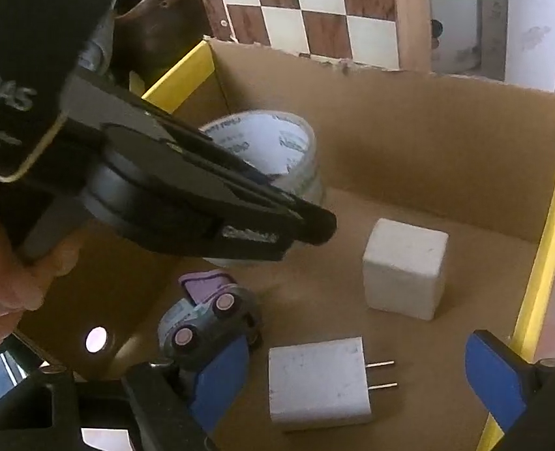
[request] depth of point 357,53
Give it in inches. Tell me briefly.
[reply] Looking through the camera, point 357,53 is about 10.3 inches away.
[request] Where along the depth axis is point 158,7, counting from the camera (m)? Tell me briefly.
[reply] The camera sees point 158,7 at a depth of 0.339 meters.
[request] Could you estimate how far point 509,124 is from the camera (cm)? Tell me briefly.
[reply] Point 509,124 appears at a camera distance of 22.8 centimeters.
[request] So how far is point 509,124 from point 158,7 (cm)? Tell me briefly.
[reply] Point 509,124 and point 158,7 are 26.6 centimeters apart.
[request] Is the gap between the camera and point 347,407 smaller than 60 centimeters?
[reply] Yes.
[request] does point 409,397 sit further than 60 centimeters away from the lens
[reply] No.
